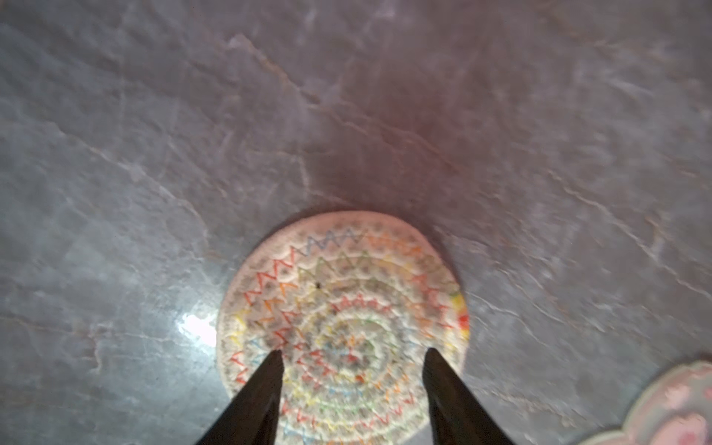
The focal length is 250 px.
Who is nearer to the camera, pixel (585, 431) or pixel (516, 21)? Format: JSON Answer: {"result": "pixel (516, 21)"}
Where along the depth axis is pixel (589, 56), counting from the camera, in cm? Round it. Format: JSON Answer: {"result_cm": 10}
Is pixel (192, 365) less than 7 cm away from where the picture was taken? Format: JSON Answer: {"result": false}
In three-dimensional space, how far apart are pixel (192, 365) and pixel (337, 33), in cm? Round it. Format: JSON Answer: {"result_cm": 14}
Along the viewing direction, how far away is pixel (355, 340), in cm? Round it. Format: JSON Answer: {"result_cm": 11}
